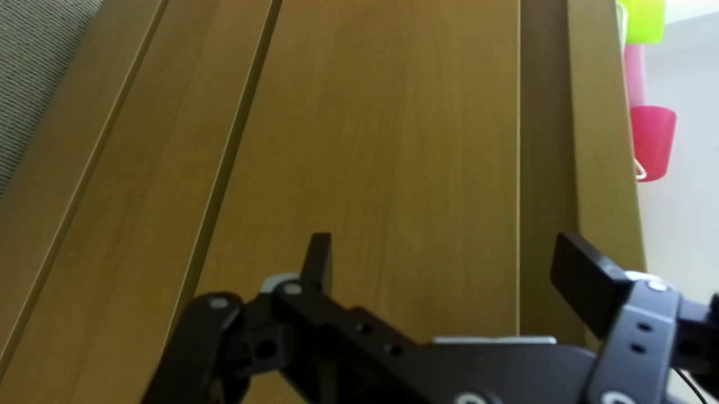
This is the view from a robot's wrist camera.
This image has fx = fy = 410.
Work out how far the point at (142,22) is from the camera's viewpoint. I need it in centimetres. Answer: Approximately 54.4 cm
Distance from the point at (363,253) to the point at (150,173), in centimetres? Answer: Approximately 25.2 cm
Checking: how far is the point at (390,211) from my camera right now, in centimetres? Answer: Approximately 22.1 cm
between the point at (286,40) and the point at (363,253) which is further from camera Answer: The point at (286,40)
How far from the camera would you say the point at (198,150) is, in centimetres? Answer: Approximately 34.5 cm
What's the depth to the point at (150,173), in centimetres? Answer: Approximately 37.3 cm
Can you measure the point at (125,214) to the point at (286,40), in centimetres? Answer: Approximately 20.8 cm
